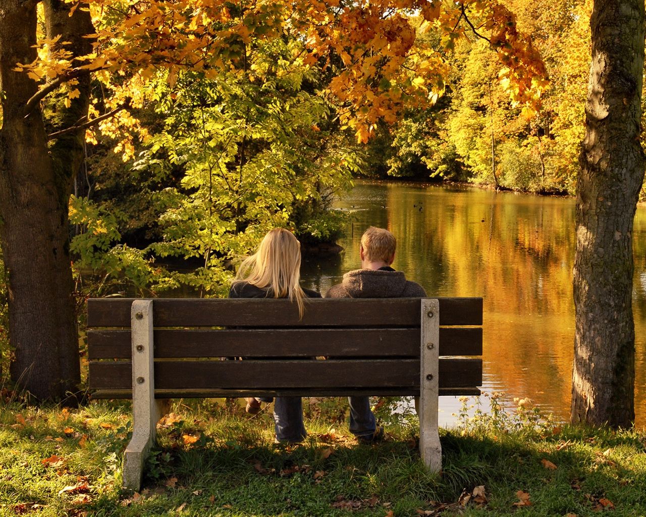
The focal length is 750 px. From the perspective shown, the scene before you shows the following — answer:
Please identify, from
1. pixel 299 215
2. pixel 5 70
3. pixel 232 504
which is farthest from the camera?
pixel 299 215

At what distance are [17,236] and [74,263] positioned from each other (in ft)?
9.55

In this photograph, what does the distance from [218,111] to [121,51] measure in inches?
205

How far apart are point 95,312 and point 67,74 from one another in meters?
3.21

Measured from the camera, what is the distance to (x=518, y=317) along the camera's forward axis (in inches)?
589

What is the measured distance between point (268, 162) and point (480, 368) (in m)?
7.75

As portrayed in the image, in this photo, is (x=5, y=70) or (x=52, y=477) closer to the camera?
(x=52, y=477)

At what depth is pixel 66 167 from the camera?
7305 millimetres

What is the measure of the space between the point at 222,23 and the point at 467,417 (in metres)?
4.95

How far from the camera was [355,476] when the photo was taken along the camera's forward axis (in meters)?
3.98

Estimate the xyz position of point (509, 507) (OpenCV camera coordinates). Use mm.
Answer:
(921, 1227, 3709)

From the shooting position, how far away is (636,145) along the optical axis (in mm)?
5355

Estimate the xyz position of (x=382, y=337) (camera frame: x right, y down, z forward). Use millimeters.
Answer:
(327, 429, 4109)

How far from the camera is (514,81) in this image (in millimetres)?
7855

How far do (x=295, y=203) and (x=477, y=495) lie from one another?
17.6m

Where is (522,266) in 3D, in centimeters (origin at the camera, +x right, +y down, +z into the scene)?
(565, 22, 2128)

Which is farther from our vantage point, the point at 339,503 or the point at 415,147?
the point at 415,147

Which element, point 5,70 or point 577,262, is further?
point 5,70

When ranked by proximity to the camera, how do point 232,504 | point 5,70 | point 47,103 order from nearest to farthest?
point 232,504, point 5,70, point 47,103

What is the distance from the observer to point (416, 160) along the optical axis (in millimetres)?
69562

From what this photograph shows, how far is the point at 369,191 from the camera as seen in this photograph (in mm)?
54656

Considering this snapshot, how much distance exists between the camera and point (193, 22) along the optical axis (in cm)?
637

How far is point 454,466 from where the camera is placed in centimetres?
407
